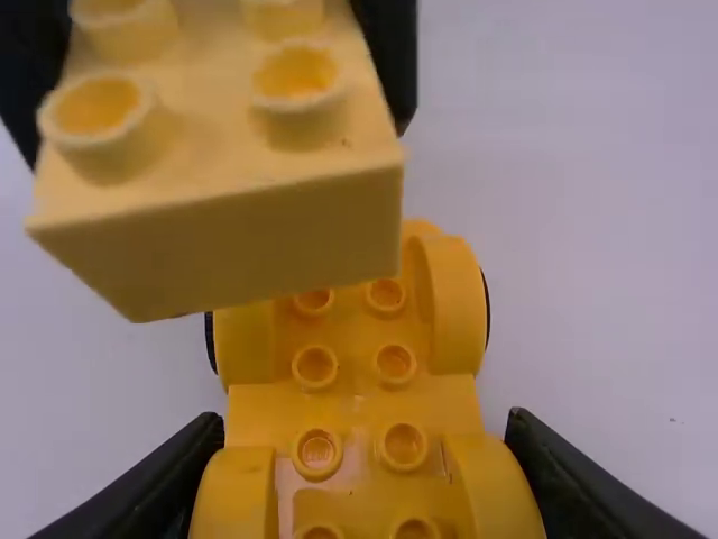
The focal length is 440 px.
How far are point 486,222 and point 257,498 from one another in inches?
4.30

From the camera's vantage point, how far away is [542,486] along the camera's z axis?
74 millimetres

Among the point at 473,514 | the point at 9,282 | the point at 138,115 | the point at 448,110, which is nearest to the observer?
the point at 138,115

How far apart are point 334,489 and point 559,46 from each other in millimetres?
219

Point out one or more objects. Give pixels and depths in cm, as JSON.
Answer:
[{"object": "pale block", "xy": [248, 215], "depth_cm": 4.3}]

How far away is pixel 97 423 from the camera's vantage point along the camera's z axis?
11.2cm

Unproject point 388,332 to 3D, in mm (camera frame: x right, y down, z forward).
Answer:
(6, 12, 90)

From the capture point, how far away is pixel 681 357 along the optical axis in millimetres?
120

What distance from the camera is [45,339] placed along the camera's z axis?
125mm

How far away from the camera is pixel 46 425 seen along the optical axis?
0.367 feet

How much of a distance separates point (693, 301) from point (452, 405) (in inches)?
3.79

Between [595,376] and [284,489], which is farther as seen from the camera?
[595,376]

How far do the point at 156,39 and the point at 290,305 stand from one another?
0.054 metres

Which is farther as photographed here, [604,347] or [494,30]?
[494,30]

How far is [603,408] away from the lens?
0.367 feet

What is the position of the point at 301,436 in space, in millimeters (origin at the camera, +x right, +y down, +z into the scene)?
(-10, 29, 78)

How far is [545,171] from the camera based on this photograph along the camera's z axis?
15.9cm

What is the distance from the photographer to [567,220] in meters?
0.146
